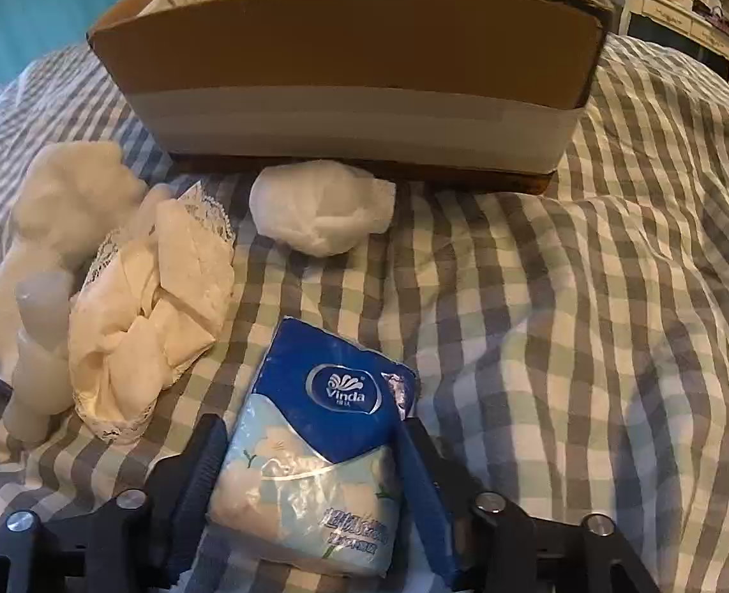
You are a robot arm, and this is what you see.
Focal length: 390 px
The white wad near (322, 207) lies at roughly 15 centimetres from the camera.
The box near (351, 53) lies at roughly 12 centimetres from the camera.
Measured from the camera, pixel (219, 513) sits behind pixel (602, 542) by 3 centimetres.
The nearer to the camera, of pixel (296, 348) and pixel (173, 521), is pixel (173, 521).
